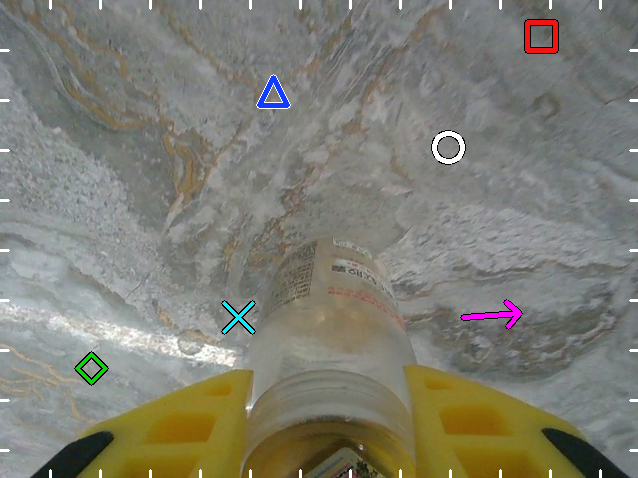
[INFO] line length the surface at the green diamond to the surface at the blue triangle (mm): 168
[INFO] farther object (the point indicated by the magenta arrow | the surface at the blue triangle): point indicated by the magenta arrow
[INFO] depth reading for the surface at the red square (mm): 185
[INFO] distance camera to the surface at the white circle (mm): 193
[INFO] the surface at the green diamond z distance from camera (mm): 200
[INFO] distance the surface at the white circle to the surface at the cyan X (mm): 137
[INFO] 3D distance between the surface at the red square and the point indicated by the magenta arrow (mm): 146
